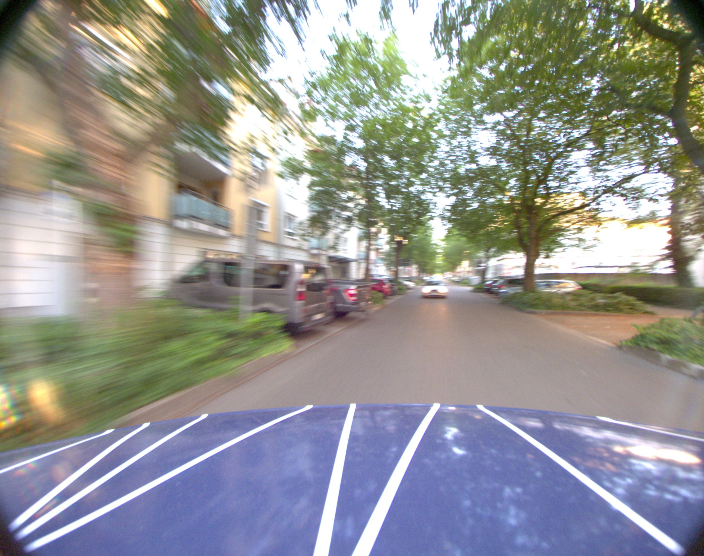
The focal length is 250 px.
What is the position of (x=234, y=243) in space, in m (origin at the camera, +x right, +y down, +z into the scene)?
(-5.83, -1.81, 12.12)

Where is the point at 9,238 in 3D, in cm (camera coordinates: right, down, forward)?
(-801, -99, 576)

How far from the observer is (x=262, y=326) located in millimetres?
4847

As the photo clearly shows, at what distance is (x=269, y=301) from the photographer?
566cm

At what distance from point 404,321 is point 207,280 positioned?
22.1 feet

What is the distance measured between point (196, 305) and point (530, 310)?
42.4ft

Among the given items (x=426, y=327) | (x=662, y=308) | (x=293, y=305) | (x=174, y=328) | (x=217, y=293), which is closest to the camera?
(x=174, y=328)

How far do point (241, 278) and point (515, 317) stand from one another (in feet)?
35.9

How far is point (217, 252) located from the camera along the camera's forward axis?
1131cm

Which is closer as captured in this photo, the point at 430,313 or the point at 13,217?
the point at 13,217

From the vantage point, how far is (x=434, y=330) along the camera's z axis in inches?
311

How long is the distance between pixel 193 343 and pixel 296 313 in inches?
76.3

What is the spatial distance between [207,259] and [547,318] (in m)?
14.8

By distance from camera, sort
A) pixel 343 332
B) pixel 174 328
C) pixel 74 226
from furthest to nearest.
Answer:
pixel 343 332
pixel 174 328
pixel 74 226

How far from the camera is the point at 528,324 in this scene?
30.4ft

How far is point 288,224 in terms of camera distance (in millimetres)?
16837

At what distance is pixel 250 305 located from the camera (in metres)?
5.79

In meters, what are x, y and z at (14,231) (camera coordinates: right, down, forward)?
(-7.98, -1.17, 5.82)

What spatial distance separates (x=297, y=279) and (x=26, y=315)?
678 cm

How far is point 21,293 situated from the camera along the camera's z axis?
594 cm

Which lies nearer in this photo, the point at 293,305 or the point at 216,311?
the point at 293,305

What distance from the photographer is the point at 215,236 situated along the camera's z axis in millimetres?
10488

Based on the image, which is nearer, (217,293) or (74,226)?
(74,226)
